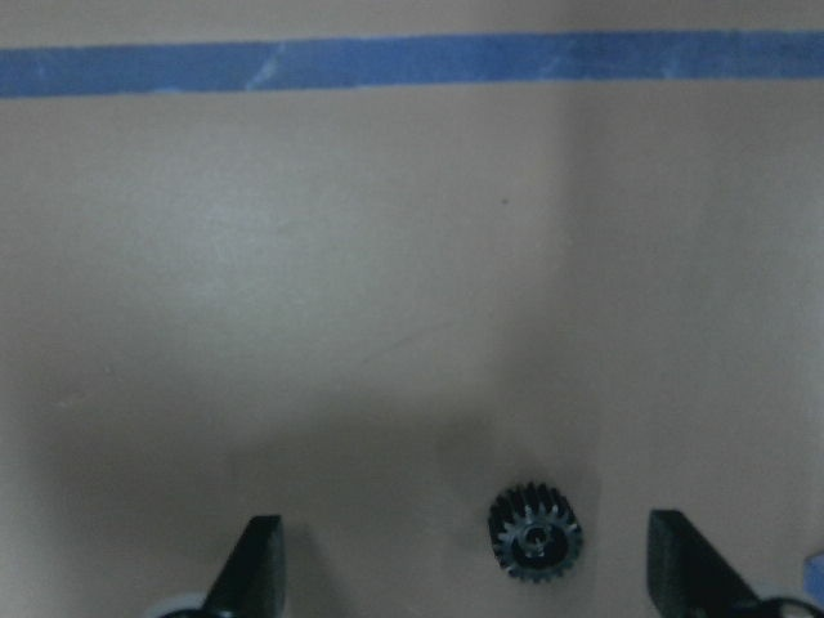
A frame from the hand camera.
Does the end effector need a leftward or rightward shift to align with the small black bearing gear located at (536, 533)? Right
